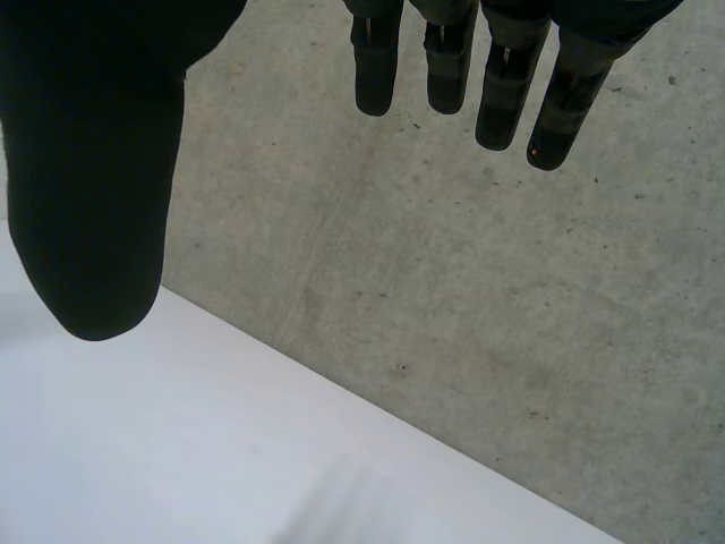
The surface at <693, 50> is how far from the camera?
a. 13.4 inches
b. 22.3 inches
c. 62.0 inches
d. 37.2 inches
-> b.
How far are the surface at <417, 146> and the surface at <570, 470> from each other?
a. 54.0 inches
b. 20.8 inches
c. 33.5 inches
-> b.
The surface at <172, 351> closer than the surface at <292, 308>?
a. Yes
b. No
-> a.
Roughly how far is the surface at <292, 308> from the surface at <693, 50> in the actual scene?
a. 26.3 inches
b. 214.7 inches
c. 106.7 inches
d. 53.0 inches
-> a.
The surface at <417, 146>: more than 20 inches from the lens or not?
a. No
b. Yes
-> b.
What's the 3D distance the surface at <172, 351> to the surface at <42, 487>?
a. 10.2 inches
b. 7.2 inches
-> a.
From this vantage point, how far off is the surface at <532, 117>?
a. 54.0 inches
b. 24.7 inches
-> b.
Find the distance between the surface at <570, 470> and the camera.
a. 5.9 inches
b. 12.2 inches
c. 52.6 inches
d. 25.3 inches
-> d.
